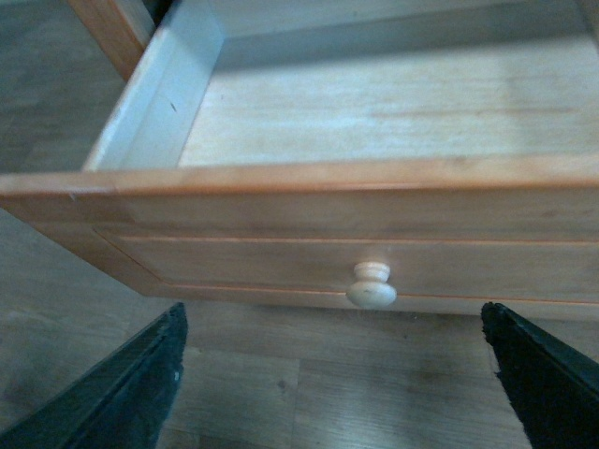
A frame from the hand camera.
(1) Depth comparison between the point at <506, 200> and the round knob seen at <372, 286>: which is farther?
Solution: The round knob seen at <372, 286>.
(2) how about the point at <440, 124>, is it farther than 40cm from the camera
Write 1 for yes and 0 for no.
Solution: 0
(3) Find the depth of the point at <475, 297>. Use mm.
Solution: 209mm.
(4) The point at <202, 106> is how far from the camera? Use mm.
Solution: 350mm.
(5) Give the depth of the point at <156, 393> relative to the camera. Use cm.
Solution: 8.2cm.
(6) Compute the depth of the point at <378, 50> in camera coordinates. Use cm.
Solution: 33.6cm.
